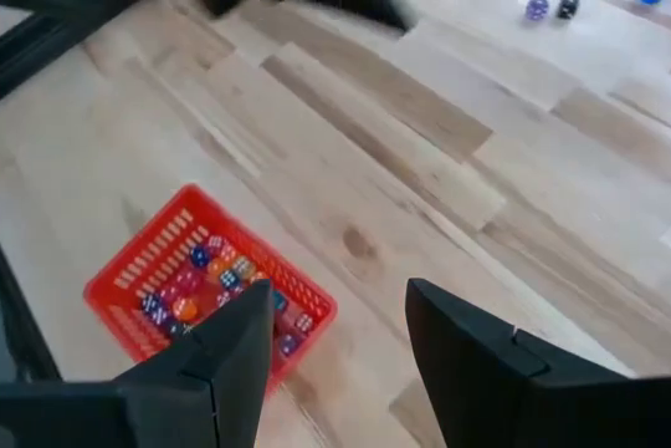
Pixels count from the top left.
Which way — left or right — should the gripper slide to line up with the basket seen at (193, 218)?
Left
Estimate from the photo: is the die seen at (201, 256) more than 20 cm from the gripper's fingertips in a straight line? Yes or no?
Yes
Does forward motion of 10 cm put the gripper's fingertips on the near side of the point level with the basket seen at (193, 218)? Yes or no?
Yes
